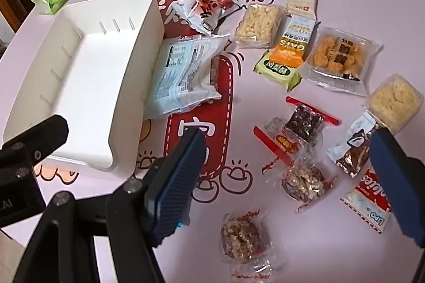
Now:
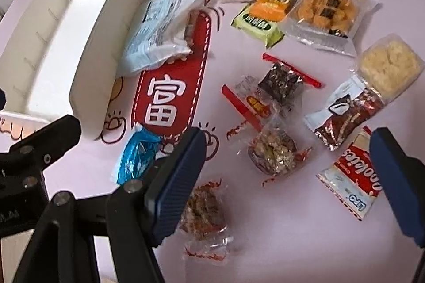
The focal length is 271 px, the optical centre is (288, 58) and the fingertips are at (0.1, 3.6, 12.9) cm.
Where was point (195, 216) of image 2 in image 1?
[241, 243]
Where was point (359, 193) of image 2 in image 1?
[378, 211]
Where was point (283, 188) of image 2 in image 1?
[314, 212]
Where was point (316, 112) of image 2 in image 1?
[336, 145]
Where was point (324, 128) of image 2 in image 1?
[344, 159]
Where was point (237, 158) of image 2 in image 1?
[272, 189]
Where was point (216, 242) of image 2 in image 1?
[259, 263]
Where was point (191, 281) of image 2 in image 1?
out of view
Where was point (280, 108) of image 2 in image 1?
[306, 144]
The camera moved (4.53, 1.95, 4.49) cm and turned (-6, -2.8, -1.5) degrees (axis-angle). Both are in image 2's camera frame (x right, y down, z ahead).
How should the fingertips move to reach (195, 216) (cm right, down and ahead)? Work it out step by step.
In image 1: (241, 243)
Lens distortion: too large to triangulate
Depth by eye ~ 21.5 cm
Right of the camera ~ -8.8 cm
Down from the camera ~ 15.1 cm
From the fingertips = (right, down, depth) - fingertips = (-8.8, 15.1, 21.5) - (0.1, 3.6, 12.9) = (-8.9, 11.5, 8.6) cm
Between the fingers? no
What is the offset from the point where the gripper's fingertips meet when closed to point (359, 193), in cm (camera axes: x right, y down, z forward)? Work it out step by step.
In image 1: (378, 211)
Lens distortion: too large to triangulate
Depth by eye ~ 23.8 cm
Right of the camera ~ 7.1 cm
Down from the camera ~ 13.4 cm
From the fingertips = (right, down, depth) - fingertips = (7.1, 13.4, 23.8) - (0.1, 3.6, 12.9) = (7.0, 9.8, 10.9) cm
Between the fingers? no
